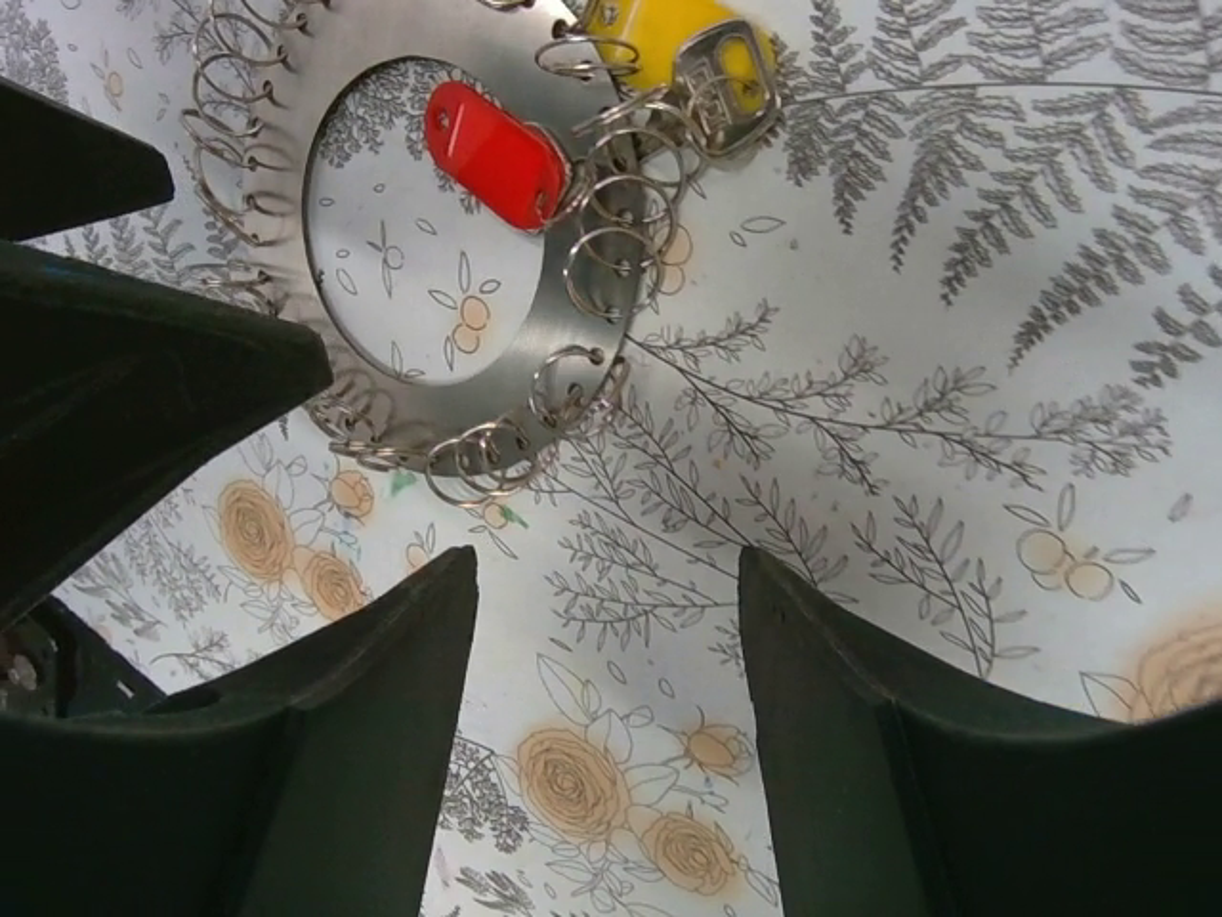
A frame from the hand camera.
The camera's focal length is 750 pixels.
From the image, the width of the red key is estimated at 2.1 centimetres.
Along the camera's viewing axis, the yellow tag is 16.3 centimetres out.
